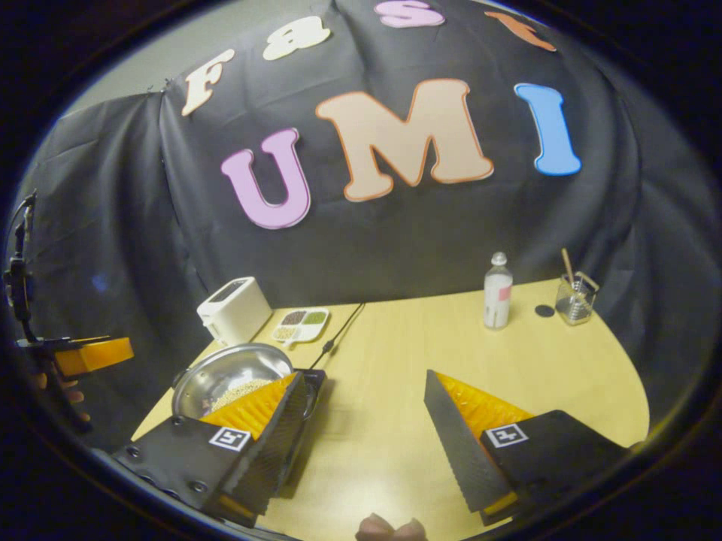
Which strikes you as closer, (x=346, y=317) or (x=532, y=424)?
(x=532, y=424)

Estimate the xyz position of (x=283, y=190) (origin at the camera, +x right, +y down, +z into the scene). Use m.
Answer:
(-0.205, -0.242, 0.587)

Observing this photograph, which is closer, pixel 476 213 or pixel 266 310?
pixel 476 213

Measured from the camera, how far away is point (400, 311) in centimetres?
64.3

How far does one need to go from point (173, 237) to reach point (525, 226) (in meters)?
1.15

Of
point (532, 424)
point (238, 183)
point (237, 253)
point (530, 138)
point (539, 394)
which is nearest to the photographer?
point (532, 424)

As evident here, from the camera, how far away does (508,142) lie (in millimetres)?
416

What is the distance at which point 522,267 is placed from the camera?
1.836 ft

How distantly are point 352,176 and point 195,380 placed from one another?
0.65 m

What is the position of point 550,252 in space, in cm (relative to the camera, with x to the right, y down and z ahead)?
(51.9, -5.9, 51.4)

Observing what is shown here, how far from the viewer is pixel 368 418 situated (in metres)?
0.35

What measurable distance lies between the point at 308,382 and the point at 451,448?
0.39 m

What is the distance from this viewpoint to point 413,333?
545 millimetres

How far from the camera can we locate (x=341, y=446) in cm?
30.3

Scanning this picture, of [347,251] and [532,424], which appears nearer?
[532,424]

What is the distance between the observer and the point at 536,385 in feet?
0.98

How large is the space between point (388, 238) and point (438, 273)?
0.561 ft

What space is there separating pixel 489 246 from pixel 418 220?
7.94 inches

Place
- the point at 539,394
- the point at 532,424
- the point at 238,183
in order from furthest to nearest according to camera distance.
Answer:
1. the point at 238,183
2. the point at 539,394
3. the point at 532,424

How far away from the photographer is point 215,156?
53.3cm

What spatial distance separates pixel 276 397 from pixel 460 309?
0.56 meters

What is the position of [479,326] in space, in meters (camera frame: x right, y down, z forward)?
(0.276, 0.147, 0.501)

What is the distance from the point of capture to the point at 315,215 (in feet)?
2.01
